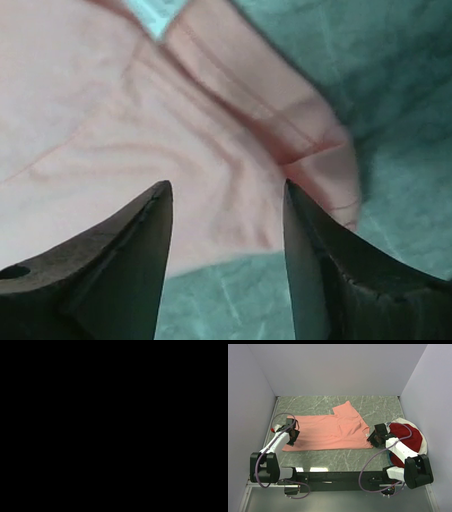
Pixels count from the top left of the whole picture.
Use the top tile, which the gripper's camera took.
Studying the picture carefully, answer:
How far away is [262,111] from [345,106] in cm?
3.1

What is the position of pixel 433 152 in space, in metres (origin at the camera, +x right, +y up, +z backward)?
(0.071, 0.006, -0.149)

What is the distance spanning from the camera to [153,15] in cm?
15.6

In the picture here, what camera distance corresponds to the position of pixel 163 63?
0.172 meters

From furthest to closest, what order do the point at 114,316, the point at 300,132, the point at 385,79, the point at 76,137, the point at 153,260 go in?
the point at 76,137, the point at 300,132, the point at 385,79, the point at 153,260, the point at 114,316

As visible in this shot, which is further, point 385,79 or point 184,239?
point 184,239

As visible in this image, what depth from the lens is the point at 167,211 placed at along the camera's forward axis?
0.143m

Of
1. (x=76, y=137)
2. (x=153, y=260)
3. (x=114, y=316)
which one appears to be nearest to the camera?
(x=114, y=316)

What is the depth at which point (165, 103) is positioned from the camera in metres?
0.181

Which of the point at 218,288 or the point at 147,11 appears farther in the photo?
the point at 218,288

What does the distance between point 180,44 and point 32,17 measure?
0.235ft

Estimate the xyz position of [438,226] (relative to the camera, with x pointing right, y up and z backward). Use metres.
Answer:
(0.078, -0.021, -0.162)

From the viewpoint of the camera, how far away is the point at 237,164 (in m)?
0.176

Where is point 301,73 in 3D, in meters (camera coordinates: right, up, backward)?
(0.026, 0.034, -0.153)

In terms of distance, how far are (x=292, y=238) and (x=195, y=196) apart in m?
0.084

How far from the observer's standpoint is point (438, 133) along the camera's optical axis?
14.5cm

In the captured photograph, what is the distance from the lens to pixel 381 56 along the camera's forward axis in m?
0.139

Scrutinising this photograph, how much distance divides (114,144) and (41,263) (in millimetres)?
124

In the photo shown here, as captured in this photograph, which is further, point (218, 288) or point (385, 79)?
point (218, 288)

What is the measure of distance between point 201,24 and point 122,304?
10.4 centimetres

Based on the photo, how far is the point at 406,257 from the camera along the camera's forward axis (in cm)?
17.4

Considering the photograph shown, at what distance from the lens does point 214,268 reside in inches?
8.67

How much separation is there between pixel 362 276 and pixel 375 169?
9.3 cm
